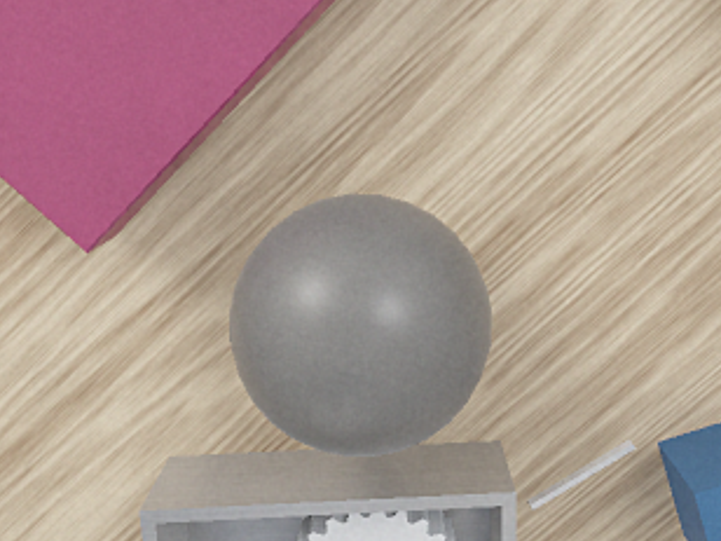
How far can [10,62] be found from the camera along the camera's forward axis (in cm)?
23.0

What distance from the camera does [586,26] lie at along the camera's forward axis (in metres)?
0.248

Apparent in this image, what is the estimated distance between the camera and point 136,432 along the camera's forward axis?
0.923 ft

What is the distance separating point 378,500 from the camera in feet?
0.807

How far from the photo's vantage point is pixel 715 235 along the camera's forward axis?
0.856 feet

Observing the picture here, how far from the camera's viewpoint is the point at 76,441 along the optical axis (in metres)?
0.283

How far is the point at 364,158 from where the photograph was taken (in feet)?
0.850

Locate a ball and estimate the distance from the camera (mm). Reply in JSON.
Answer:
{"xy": [361, 324], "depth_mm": 199}

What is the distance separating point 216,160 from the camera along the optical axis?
26.1 cm
